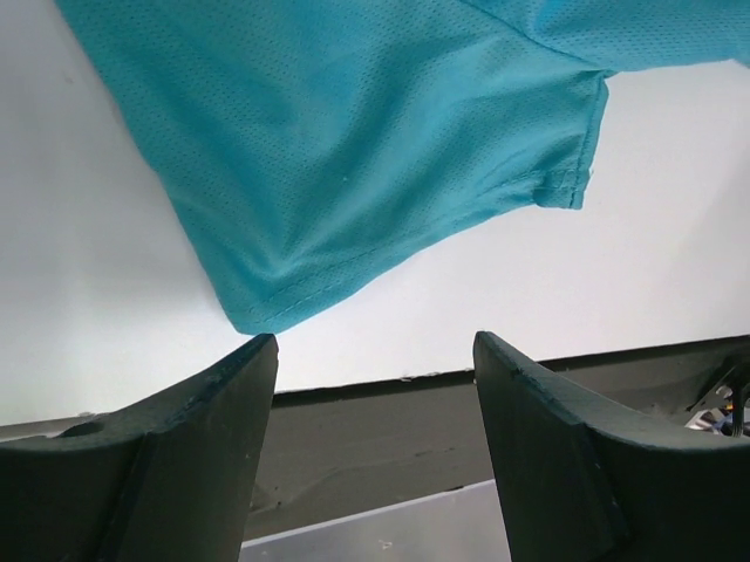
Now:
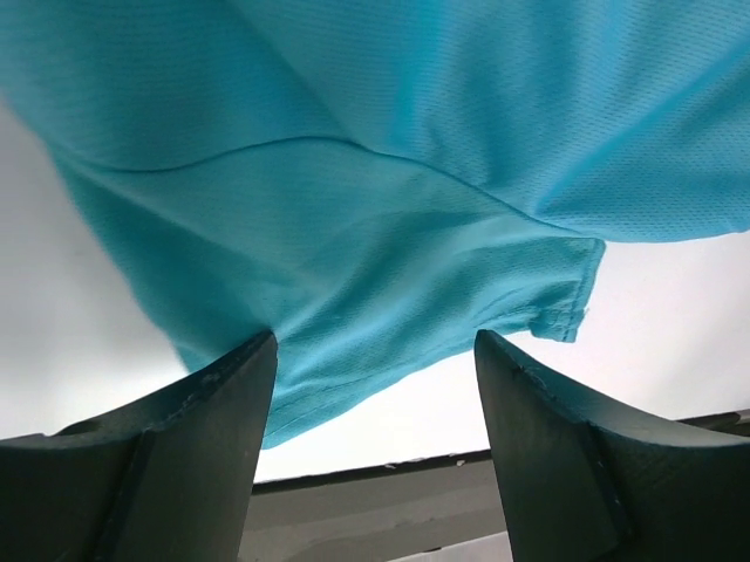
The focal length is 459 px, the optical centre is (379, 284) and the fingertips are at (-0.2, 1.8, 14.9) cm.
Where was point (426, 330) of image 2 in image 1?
[431, 194]
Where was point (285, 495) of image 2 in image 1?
[301, 411]
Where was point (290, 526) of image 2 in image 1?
[308, 450]
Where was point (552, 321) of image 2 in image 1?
[558, 183]
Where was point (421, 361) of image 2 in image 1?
[425, 234]
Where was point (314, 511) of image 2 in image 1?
[331, 431]
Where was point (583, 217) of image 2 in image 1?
[585, 35]
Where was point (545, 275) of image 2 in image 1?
[548, 128]
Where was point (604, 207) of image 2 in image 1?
[606, 22]
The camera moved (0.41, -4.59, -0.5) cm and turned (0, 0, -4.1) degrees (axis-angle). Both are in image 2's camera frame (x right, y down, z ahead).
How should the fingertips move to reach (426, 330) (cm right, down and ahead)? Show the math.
In image 1: (431, 194)
Lens distortion: small
With the camera's turn undone = (431, 194) rotated by (0, 0, 4.1) degrees = (437, 198)
Shift in y = 198 - 330 = -132 px
Pixels from centre = 198 - 284 = -86 px
Depth = (focal length * move down - pixels from centre * move ahead) / shift = (459 * (-4.59) - (-86) * (-0.5)) / (-132) = (-2106.81 - 43) / (-132) = -2149.81 / (-132) = 16.3 cm
Right of the camera = (x - centre x) * depth / focal length = (426 - 379) * 16.3 / 459 = 1.7 cm
Down from the camera = (y - centre y) * depth / focal length = (330 - 284) * 16.3 / 459 = 1.6 cm
Offset = (right, down, depth) - fingertips = (1.7, 1.6, 16.3) - (-0.2, 1.8, 14.9) = (1.9, -0.2, 1.4) cm
Would closing now pinch that exact spot? maybe
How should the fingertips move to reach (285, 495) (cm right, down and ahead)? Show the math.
In image 1: (301, 411)
Lens distortion: small
With the camera's turn undone = (301, 411) rotated by (0, 0, 4.1) degrees = (292, 405)
Shift in y = 405 - 495 = -90 px
Pixels from centre = 405 - 284 = 121 px
Depth = (focal length * move down - pixels from centre * move ahead) / shift = (459 * (-4.59) - 121 * (-0.5)) / (-90) = (-2106.81 - (-60.5)) / (-90) = -2046.31 / (-90) = 22.7 cm
Right of the camera = (x - centre x) * depth / focal length = (285 - 379) * 22.7 / 459 = -4.6 cm
Down from the camera = (y - centre y) * depth / focal length = (495 - 284) * 22.7 / 459 = 10.4 cm
Offset = (right, down, depth) - fingertips = (-4.6, 10.4, 22.7) - (-0.2, 1.8, 14.9) = (-4.4, 8.6, 7.8) cm
Would closing now pinch that exact spot? no
